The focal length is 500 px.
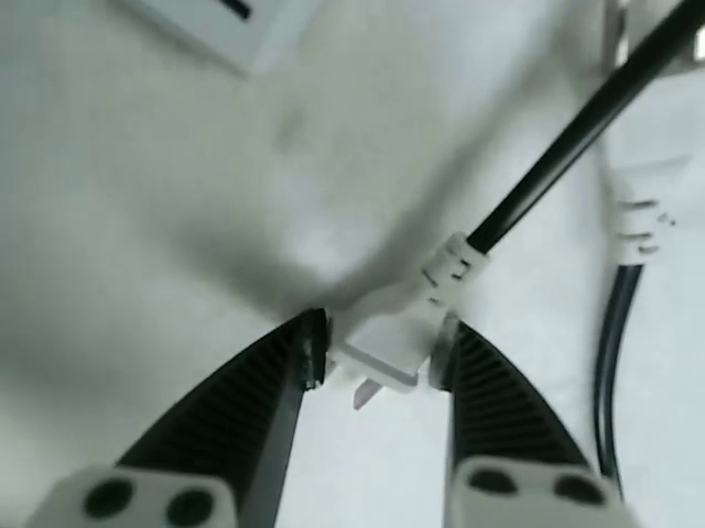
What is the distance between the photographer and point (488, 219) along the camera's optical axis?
0.100 metres

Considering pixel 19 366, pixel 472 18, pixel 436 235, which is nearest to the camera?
pixel 472 18

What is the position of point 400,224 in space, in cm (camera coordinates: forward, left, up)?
(10.7, -1.2, 0.7)

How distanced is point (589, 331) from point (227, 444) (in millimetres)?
85

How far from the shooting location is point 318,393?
131 millimetres

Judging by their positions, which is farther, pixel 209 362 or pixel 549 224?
pixel 209 362

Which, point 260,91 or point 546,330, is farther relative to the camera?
point 546,330

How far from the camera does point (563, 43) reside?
8.9 centimetres

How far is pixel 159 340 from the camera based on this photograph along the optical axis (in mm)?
125

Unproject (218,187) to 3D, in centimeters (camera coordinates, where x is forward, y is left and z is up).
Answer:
(10.5, 2.7, 1.5)

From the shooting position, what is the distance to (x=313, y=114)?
97mm

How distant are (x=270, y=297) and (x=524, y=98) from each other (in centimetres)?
6.9

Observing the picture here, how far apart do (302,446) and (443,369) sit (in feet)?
0.170

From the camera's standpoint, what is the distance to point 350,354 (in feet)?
0.381

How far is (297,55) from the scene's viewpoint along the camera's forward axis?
0.092 metres

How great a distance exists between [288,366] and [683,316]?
91 mm

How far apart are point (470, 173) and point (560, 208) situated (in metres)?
0.020

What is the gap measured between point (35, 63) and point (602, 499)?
0.121 m

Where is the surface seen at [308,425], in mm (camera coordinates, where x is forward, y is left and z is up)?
(136, 10, -46)

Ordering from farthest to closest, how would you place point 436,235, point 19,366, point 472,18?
point 19,366 → point 436,235 → point 472,18

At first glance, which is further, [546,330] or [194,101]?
[546,330]

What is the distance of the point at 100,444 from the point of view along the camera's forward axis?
0.469ft

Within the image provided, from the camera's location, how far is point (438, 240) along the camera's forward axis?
4.27 inches
